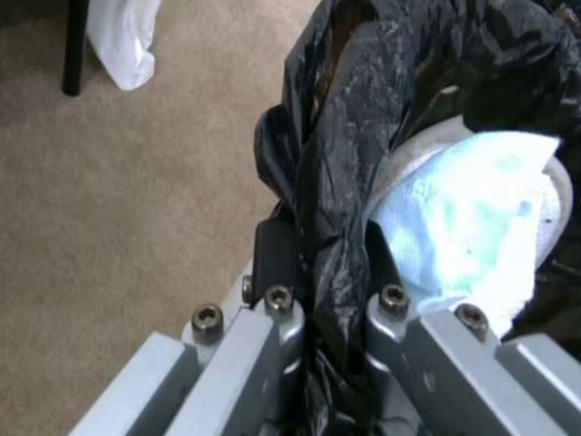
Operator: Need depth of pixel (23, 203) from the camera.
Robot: Around 0.469 m.
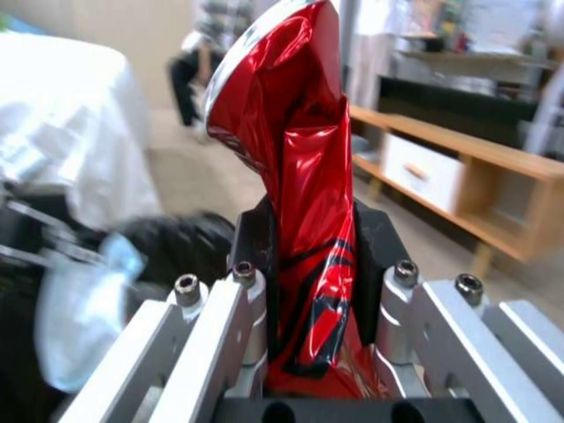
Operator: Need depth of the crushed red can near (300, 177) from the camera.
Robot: Around 0.102 m.
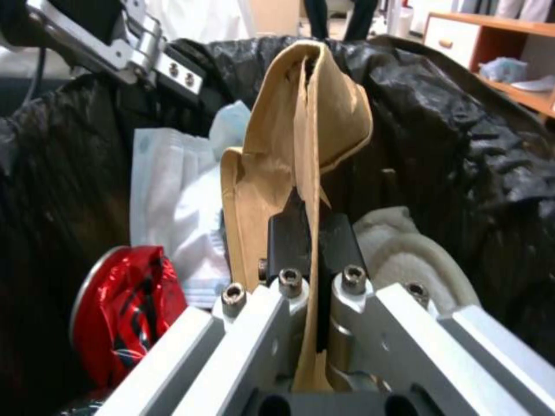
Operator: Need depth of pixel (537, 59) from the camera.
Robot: Around 1.450 m.
